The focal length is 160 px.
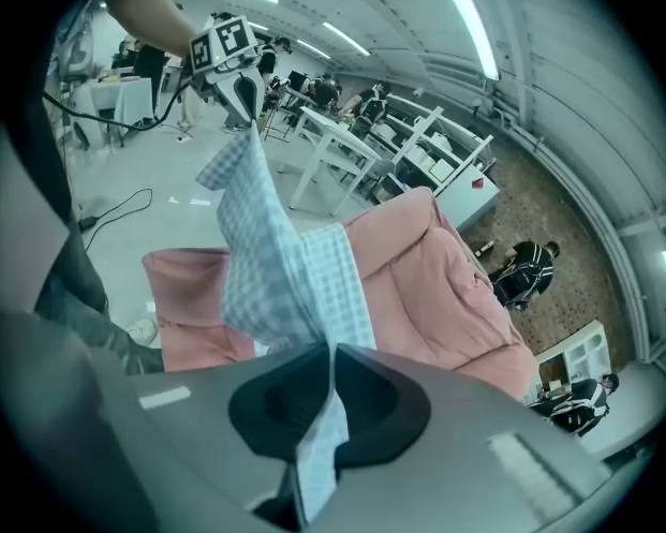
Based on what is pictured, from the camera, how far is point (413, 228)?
0.397 metres

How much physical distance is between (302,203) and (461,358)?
1.752 meters

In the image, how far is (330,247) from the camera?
1.088 ft

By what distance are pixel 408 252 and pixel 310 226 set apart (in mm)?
1203

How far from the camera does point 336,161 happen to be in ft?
4.085

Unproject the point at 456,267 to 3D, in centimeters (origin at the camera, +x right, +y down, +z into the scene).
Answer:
(31.4, 0.4, 35.1)

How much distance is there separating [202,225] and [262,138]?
7.123 feet

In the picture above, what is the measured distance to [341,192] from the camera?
7.666 feet

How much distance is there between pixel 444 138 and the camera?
1706 mm

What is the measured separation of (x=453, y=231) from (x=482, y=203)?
1.984 m

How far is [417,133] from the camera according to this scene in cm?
197.6

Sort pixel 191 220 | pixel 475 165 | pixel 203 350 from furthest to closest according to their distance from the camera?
pixel 475 165
pixel 191 220
pixel 203 350

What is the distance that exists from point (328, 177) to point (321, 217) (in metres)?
1.200

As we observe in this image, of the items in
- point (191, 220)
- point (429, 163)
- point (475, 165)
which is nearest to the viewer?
point (191, 220)

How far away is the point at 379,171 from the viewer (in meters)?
2.218

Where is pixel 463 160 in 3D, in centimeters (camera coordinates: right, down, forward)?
(214.0, -174.6, 189.3)

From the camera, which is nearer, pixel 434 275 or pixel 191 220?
pixel 434 275

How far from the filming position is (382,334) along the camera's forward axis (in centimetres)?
42.4

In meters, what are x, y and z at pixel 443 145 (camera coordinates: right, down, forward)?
(1.644, -1.819, 1.766)

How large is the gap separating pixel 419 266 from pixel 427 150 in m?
3.027

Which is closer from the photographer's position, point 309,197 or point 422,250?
point 422,250

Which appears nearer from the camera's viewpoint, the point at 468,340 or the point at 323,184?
the point at 468,340

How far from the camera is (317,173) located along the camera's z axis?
2327 millimetres
